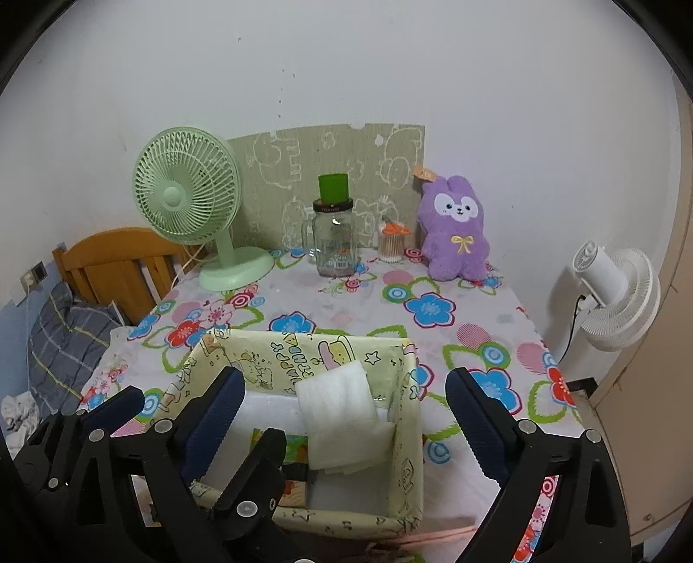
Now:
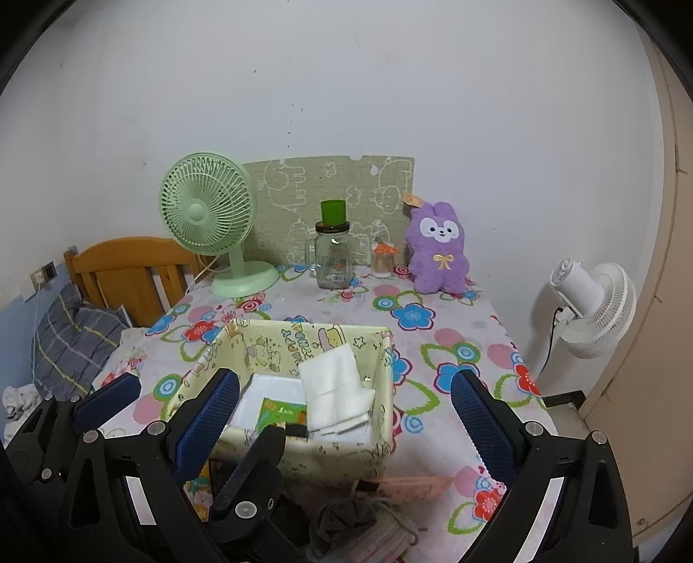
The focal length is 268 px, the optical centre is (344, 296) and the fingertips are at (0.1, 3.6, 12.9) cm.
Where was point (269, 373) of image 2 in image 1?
[260, 390]
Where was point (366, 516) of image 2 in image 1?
out of view
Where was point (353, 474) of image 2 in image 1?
[369, 537]
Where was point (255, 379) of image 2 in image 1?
[245, 397]
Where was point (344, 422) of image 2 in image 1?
[355, 464]
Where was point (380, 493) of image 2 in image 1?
[403, 554]
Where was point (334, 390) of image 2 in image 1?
[342, 422]
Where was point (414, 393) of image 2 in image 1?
[438, 411]
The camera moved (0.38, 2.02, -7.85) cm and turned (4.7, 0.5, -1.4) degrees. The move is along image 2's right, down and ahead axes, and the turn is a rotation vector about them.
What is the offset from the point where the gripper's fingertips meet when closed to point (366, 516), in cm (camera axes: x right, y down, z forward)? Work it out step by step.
Match in image 1: out of view, so can't triangulate
Estimated depth ~ 15.3 cm
Right of the camera ~ 1.7 cm
Down from the camera ~ 16.8 cm
Offset = (right, down, depth) - fingertips = (1.7, 16.8, 15.3) - (0.1, 3.6, 12.9) = (1.6, 13.2, 2.4) cm
Between the fingers? no
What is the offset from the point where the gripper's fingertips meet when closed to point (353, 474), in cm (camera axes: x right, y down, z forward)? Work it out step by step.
Match in image 1: (369, 537)
Lens distortion: too large to triangulate
Estimated depth ~ 18.7 cm
Right of the camera ~ 0.8 cm
Down from the camera ~ 14.8 cm
Offset = (right, down, depth) - fingertips = (0.8, 14.8, 18.7) - (0.1, 3.6, 12.9) = (0.7, 11.2, 5.8) cm
Between the fingers? no
